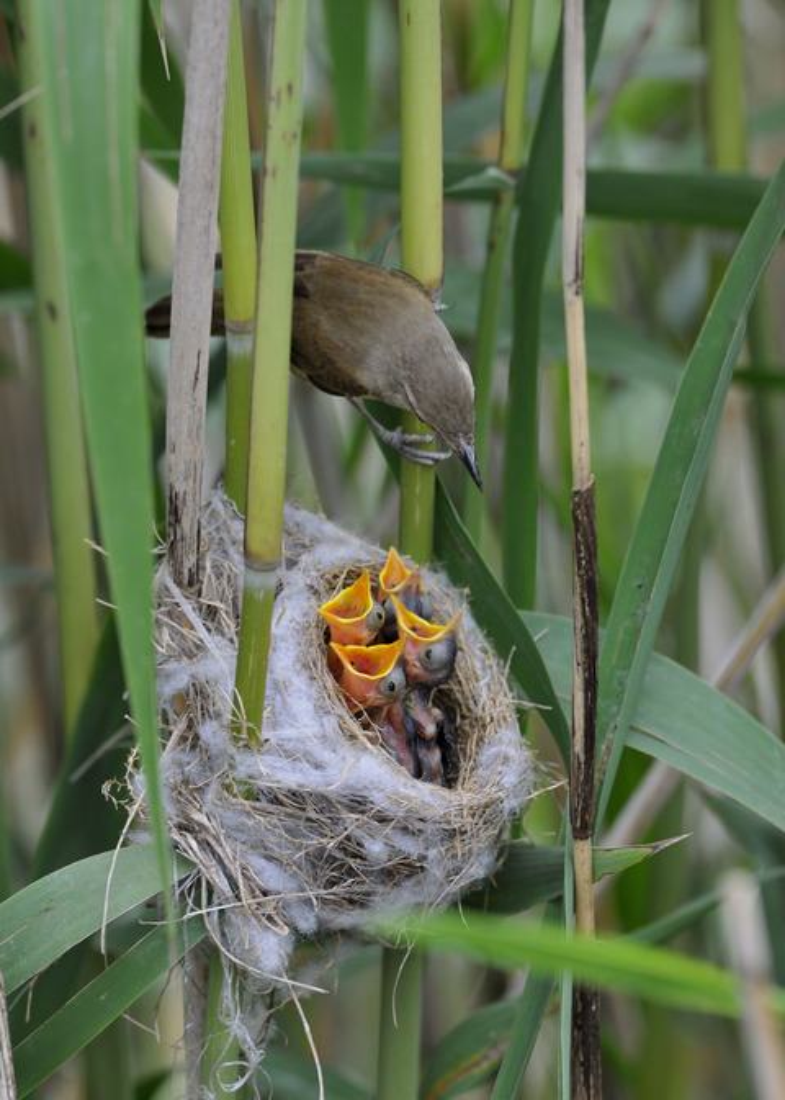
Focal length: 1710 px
For the brown bird at 375,349, the width is 0.051 m.
The brown bird at 375,349 and the nest at 318,760 are 0.184 m apart.
The physical width of the nest at 318,760 comes out to 0.114 m.
